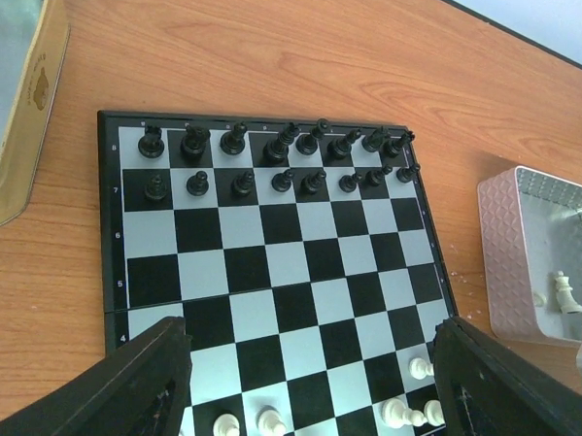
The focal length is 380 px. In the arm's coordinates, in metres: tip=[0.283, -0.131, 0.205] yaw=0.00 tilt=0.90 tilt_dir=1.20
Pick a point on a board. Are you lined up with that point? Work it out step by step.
Board: pixel (309, 297)
Where the gripper would land if it went straight down: (198, 352)
Offset right in the picture ≈ 0.078 m
Offset up in the picture ≈ 0.040 m
Picture right, in the arm's axes = (cos(yaw), sin(yaw)) = (cos(0.00), sin(0.00)) = (1.000, 0.000)
Picture up, in the arm's axes = (-sin(yaw), cos(yaw)) = (0.000, 1.000)
Move = offset right · picture right + offset up · picture up = 0.078 · (1.000, 0.000) + 0.040 · (0.000, 1.000) = (0.078, 0.040) m
Goal = tip + move = (0.283, -0.131) + (0.078, 0.040) = (0.361, -0.091) m
Distance to move = √(0.078² + 0.040²) = 0.088 m
Lined up (within 0.02 m)? 0.088 ≥ 0.02, so no
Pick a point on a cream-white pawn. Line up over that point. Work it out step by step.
Cream-white pawn: pixel (395, 414)
Where the gripper would land if it went straight down: (198, 352)
Offset right in the picture ≈ 0.142 m
Offset up in the picture ≈ -0.041 m
Picture right, in the arm's axes = (cos(yaw), sin(yaw)) = (cos(0.00), sin(0.00)) = (1.000, 0.000)
Picture up, in the arm's axes = (-sin(yaw), cos(yaw)) = (0.000, 1.000)
Move = offset right · picture right + offset up · picture up = 0.142 · (1.000, 0.000) + (-0.041) · (0.000, 1.000) = (0.142, -0.041) m
Goal = tip + move = (0.283, -0.131) + (0.142, -0.041) = (0.425, -0.172) m
Distance to move = √(0.142² + (-0.041)²) = 0.148 m
Lined up before moving (within 0.02 m)? 0.148 ≥ 0.02, so no
